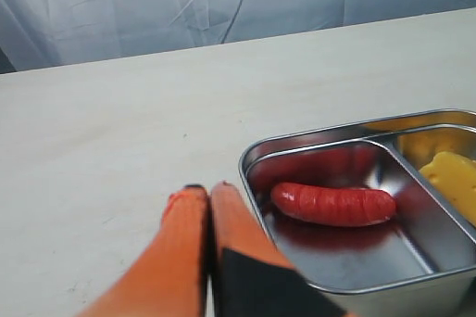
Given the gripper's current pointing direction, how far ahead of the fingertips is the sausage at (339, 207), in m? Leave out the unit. 0.196
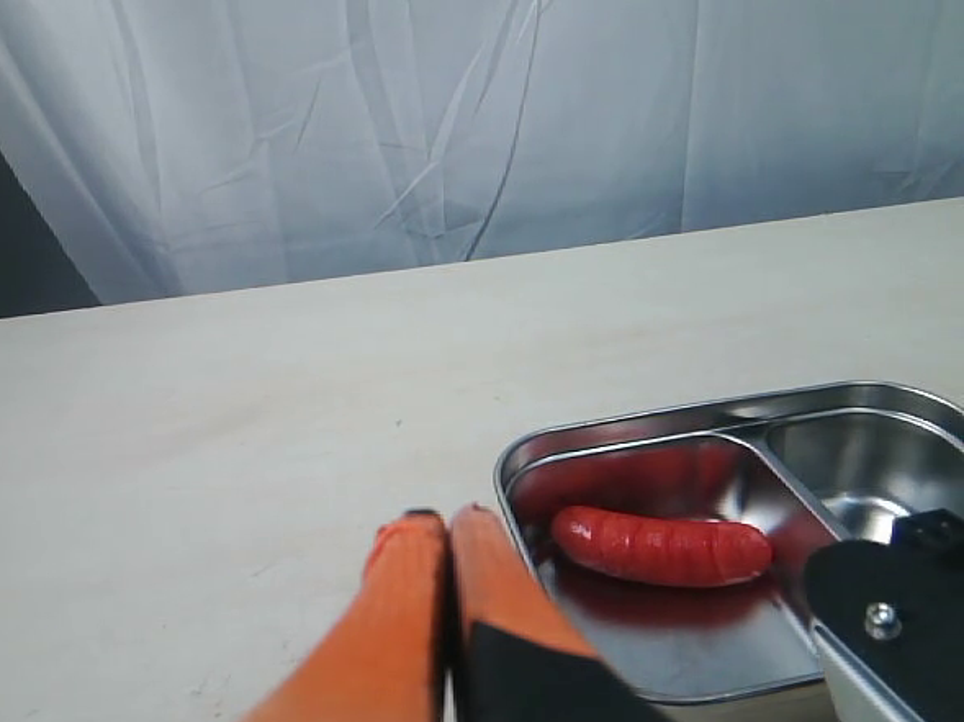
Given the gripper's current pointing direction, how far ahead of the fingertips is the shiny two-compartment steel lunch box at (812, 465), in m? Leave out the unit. 0.250
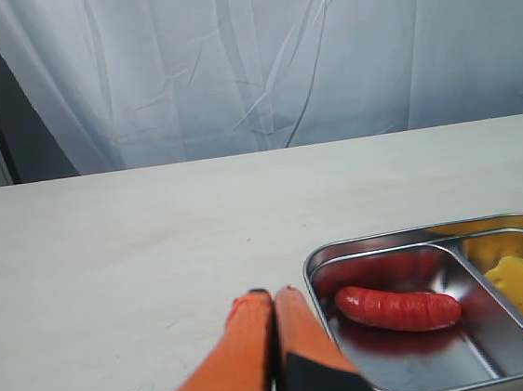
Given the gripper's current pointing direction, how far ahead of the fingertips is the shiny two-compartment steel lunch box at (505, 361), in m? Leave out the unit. 0.153
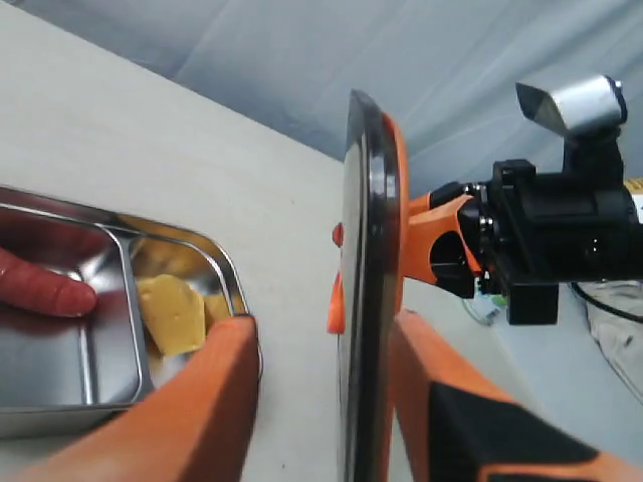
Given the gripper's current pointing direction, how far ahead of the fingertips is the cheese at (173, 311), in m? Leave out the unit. 0.219
